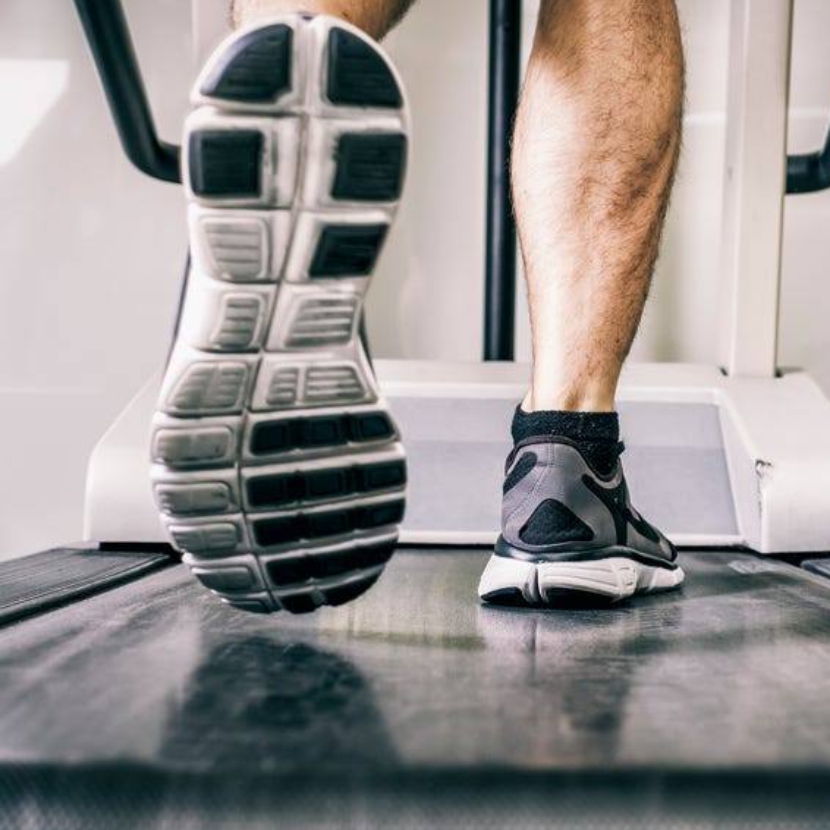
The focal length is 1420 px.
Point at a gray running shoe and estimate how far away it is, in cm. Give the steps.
Location: (283, 323)
Opposite edges: (270, 609), (296, 15)
Span in pixels = sqrt((296 - 270)^2 + (609 - 15)^2) = 595 px
True span: about 32.3 cm
Depth = focal length * true span / span in pixels = 1420 * 32.3 / 595 = 77.1 cm
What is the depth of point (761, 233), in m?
1.383
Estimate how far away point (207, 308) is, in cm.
76.8
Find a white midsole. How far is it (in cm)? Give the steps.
Location: (577, 578)
Opposite edges: (480, 578), (684, 578)
Span in pixels = 684 - 480 = 204 px
True span: about 12.7 cm
Depth = focal length * true span / span in pixels = 1420 * 12.7 / 204 = 88.4 cm
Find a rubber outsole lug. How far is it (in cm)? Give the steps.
Location: (254, 68)
Opposite edges: (213, 97), (292, 37)
Span in pixels = sqrt((292 - 213)^2 + (97 - 37)^2) = 99 px
True span: about 5.3 cm
Depth = focal length * true span / span in pixels = 1420 * 5.3 / 99 = 76.0 cm
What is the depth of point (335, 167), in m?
0.774
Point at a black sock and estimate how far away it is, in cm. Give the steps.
Location: (575, 430)
Opposite edges: (513, 417), (621, 446)
Span in pixels = sqrt((621 - 513)^2 + (446 - 417)^2) = 112 px
True span: about 7.3 cm
Depth = focal length * true span / span in pixels = 1420 * 7.3 / 112 = 92.6 cm
